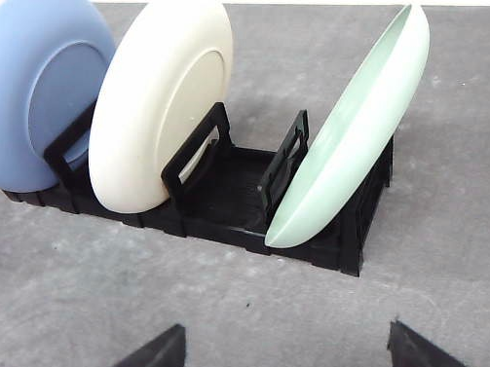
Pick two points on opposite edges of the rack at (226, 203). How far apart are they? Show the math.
Physical size ≈ 12.7 cm
Opposite edges: (187, 235), (216, 103)
Size in pixels = √((216 - 187)² + (235 - 103)²) = 135 px
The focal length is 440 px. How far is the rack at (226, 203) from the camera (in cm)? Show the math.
Depth = focal length × physical size / size in pixels = 440 × 12.7 / 135 = 41.4 cm
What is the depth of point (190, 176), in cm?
41.9
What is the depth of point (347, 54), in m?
0.580
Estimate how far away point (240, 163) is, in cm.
46.7
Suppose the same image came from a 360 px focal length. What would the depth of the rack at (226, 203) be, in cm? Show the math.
Depth = focal length × physical size / size in pixels = 360 × 12.7 / 135 = 33.9 cm
